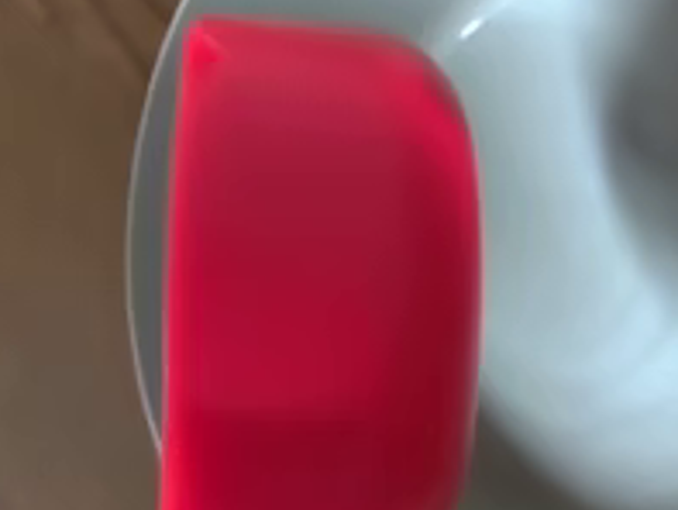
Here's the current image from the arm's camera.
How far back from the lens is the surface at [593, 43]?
7.0in
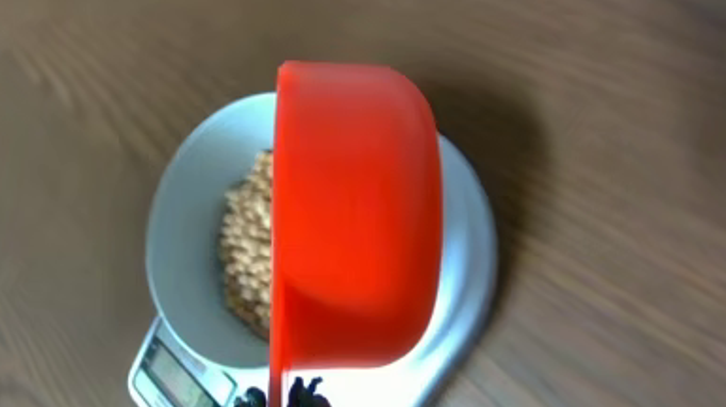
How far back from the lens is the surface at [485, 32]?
12.6in
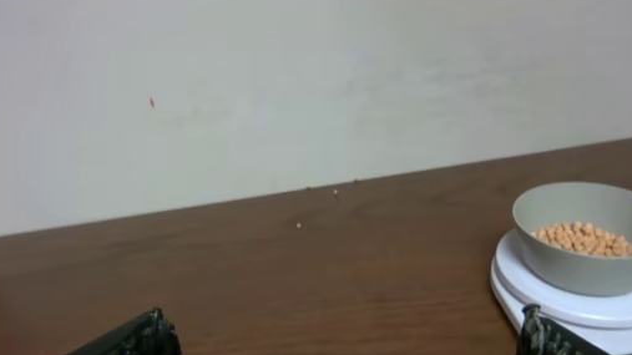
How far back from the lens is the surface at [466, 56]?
22.3in
